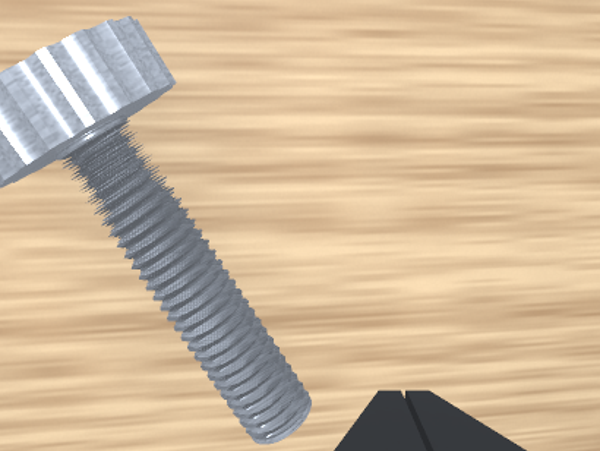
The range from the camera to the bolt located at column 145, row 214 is 13.4 cm.
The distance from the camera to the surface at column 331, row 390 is 18.5 cm.
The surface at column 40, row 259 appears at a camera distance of 16.1 cm.
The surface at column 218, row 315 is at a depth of 14.1 cm.
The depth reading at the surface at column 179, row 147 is 16.2 cm.
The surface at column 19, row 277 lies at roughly 16.1 cm from the camera.
